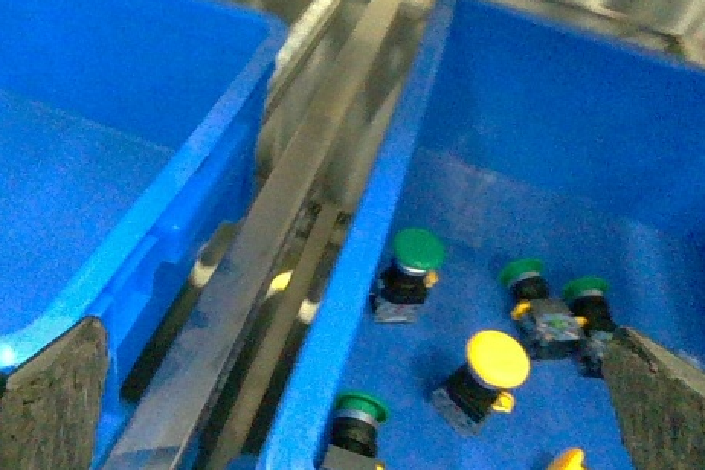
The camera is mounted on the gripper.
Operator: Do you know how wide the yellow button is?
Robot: 42 mm
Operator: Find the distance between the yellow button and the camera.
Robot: 386 mm
